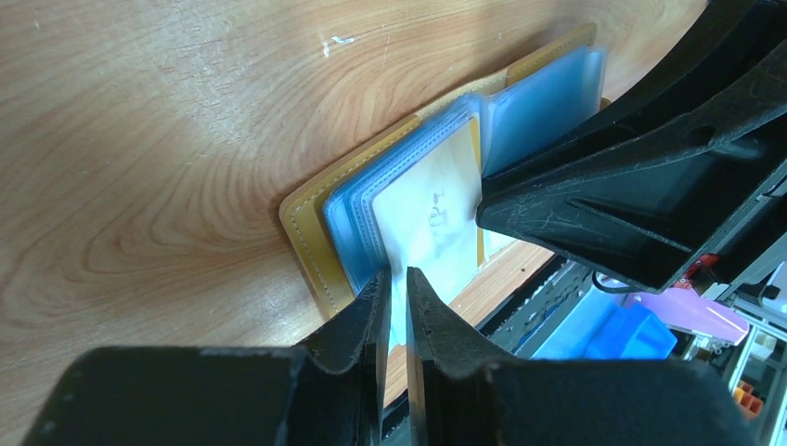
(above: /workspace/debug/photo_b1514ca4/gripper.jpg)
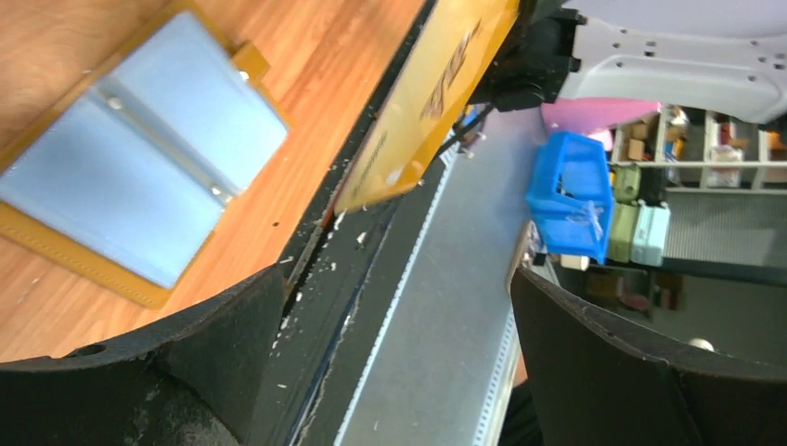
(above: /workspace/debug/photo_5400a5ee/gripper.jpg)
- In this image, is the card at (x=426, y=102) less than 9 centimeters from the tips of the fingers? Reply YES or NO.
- YES
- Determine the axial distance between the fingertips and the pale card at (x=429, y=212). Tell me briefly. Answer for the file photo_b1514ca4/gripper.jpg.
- The pale card at (x=429, y=212) is 1.7 centimeters ahead.
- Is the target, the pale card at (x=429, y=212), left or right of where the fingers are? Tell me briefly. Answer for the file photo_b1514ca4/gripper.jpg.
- Right, I think.
